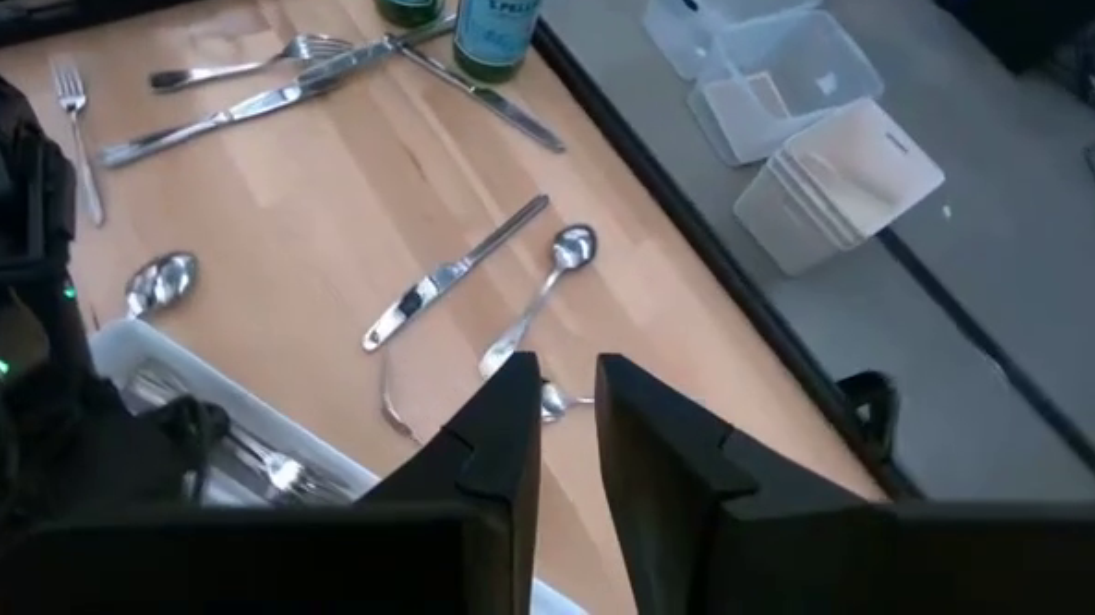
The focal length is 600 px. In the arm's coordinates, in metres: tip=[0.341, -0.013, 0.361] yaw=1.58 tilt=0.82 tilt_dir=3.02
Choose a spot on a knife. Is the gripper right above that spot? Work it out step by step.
Knife: pixel (449, 272)
Where the gripper would land: (452, 526)
Gap right in the image ~ -0.013 m
Gap up in the image ~ 0.204 m
Image right, in the arm's axes = (cos(yaw), sin(yaw)) = (cos(1.58), sin(1.58)) = (-0.009, 1.000)
Image up, in the arm's axes = (-sin(yaw), cos(yaw)) = (-1.000, -0.009)
Move = gap right * image right + gap up * image up = -0.013 * (-0.009, 1.000) + 0.204 * (-1.000, -0.009) = (-0.204, -0.015) m
Target = tip + move = (0.341, -0.013) + (-0.204, -0.015) = (0.137, -0.028) m
Length of the move = sqrt((-0.204)**2 + (-0.015)**2) = 0.205 m
Lined up (within 0.02 m)? 0.205 >= 0.02, so no
